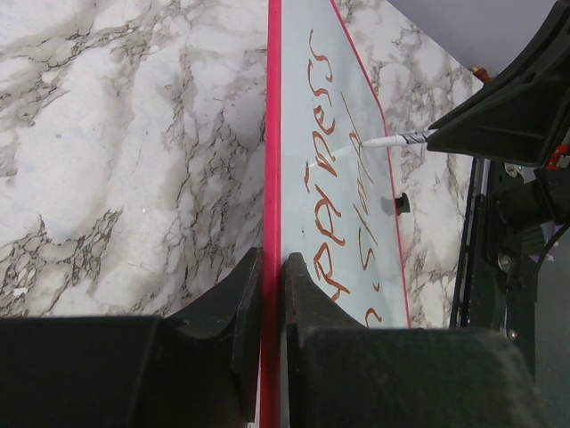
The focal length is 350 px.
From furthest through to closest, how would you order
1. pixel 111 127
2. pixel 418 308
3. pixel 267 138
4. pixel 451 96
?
pixel 451 96 > pixel 418 308 > pixel 111 127 > pixel 267 138

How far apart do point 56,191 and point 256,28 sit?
309mm

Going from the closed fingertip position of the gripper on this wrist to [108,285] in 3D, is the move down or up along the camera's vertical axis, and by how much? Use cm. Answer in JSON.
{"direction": "down", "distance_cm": 3.5}

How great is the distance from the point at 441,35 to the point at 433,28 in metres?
0.022

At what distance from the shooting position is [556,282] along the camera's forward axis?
0.539m

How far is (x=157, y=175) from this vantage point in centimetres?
32.1

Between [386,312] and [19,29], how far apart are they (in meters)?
0.407

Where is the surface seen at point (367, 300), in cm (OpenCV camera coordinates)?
(5.6, 5.7, 24.5)

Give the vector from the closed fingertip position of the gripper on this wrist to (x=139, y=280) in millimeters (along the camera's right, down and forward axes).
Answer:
(-115, 32, 136)

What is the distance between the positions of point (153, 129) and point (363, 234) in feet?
0.728

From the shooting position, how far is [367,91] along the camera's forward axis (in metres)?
0.377

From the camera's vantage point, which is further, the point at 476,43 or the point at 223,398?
the point at 476,43

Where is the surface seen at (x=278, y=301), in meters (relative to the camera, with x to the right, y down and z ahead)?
(-0.003, 0.031, 0.129)

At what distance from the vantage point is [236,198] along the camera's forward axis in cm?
34.9

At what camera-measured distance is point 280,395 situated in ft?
0.368

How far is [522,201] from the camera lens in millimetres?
492

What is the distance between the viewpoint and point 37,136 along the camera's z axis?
0.944ft

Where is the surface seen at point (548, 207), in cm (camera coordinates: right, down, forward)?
(35.0, -1.5, 46.2)

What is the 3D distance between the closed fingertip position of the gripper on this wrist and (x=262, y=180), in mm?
228

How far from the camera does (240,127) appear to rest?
379 millimetres

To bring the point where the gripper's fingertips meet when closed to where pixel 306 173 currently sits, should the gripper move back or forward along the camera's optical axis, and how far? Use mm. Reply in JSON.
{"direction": "forward", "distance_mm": 34}

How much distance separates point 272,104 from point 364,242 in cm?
13.7

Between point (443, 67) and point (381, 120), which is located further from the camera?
point (443, 67)

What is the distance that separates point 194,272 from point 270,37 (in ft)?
0.665

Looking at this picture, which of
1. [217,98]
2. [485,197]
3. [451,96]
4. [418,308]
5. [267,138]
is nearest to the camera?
[267,138]

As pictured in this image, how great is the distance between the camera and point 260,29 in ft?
1.451

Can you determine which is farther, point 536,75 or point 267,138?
point 536,75
